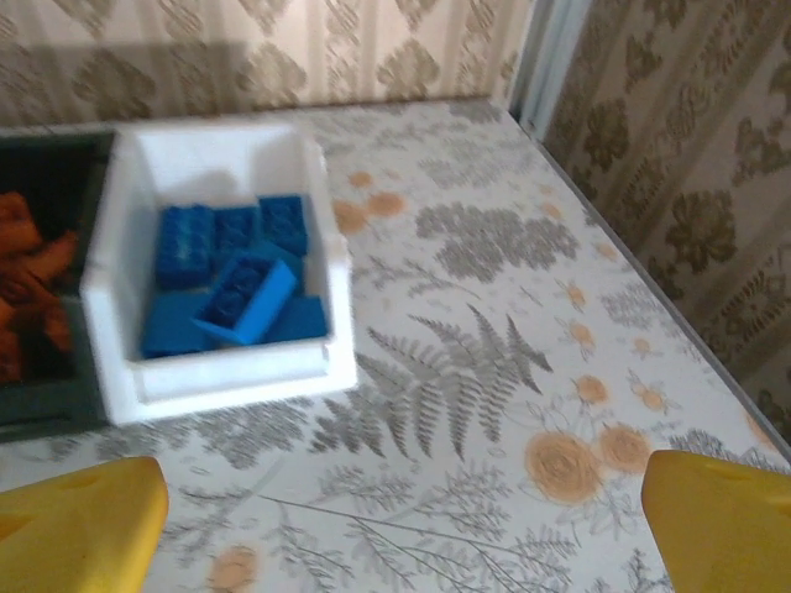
Identify the smaller object in real life: the lego at (253, 287) or the white container at (215, 163). the lego
in the frame, does the black container at (58, 172) sit left or right of the white container at (215, 163)? left
Tell me the move, in the camera's own directions (left/right, up/down, forward/back), that brings the black container at (58, 172) to where the lego at (253, 287) is. Answer in millimeters. 138 mm right, 74 mm down and 46 mm back
which way does the white container at (215, 163) move in the image to get to the lego at (253, 287), up or down? down
